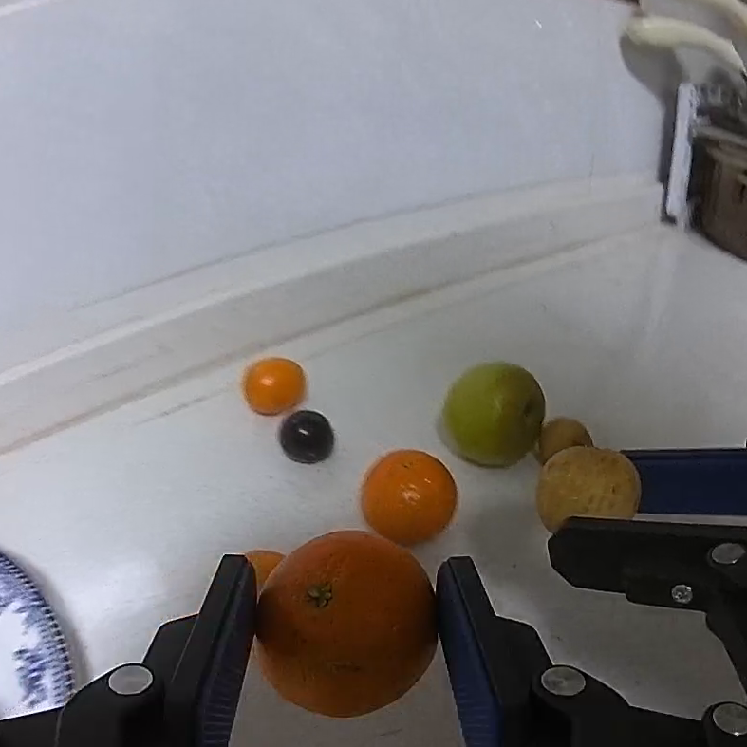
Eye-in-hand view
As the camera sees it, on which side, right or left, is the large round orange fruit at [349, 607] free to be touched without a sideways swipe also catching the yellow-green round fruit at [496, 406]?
left
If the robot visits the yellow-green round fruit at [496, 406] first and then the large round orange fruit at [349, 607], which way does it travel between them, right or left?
left
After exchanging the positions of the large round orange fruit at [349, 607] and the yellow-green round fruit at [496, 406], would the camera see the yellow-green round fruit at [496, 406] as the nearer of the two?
yes
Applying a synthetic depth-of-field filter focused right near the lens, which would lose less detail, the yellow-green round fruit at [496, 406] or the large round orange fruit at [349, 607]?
the large round orange fruit
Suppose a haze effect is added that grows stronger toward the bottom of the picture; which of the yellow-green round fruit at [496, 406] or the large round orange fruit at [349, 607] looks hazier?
the large round orange fruit
